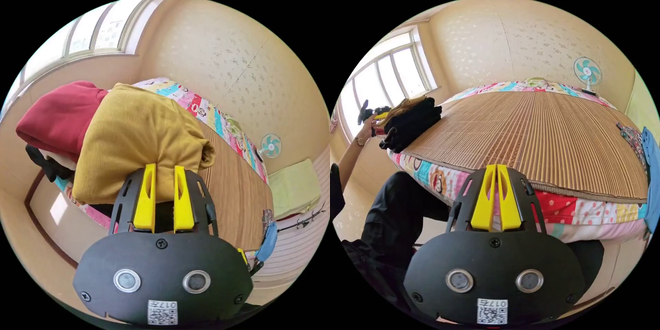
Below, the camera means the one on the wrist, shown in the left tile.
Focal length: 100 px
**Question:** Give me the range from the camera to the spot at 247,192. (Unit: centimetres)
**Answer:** That's 80.6cm.

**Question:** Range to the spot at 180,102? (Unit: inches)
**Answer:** 41.9in.

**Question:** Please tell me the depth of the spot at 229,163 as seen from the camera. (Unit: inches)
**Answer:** I'd estimate 33.9in.

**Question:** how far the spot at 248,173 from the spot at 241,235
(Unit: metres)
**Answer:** Roughly 0.800m.

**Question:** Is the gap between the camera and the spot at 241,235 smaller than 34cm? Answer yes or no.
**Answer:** No.

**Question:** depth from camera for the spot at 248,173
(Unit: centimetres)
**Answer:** It's 99.1cm away.

